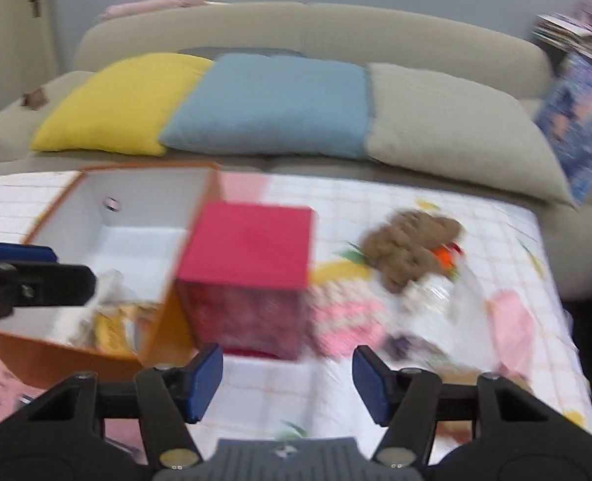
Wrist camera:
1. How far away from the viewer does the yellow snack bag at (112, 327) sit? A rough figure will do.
Its depth is about 34 cm.
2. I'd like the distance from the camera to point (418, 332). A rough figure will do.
Approximately 35 cm.
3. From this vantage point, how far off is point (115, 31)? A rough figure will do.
It's about 121 cm away.
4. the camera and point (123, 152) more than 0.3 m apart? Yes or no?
yes
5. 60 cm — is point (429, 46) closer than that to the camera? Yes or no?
no
